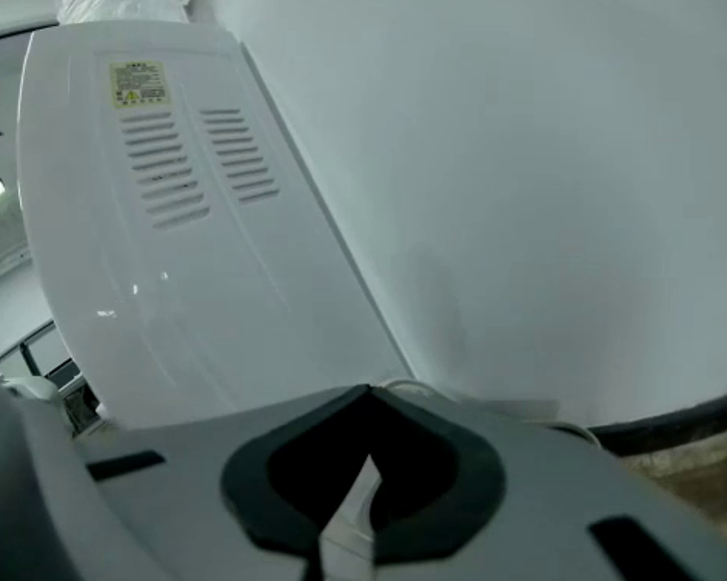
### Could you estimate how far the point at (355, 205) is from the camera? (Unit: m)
0.24 metres

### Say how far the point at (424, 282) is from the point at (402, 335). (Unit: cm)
9 centimetres

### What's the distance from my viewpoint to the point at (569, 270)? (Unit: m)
0.15 metres

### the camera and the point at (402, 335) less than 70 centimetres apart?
yep

